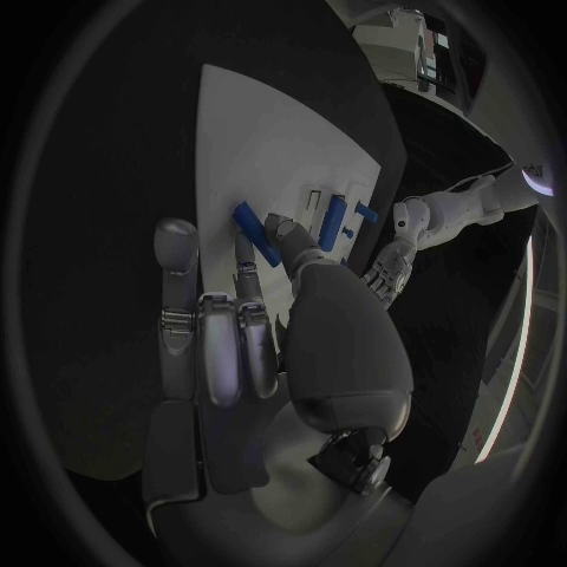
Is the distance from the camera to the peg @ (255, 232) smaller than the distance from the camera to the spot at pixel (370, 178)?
Yes

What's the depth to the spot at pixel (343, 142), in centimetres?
17.1 cm

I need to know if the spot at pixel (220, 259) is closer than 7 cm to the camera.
No

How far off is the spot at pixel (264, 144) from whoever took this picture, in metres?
0.110 m

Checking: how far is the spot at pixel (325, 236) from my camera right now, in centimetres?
20.3 cm

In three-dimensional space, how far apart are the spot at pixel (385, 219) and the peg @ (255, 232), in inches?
27.0 in

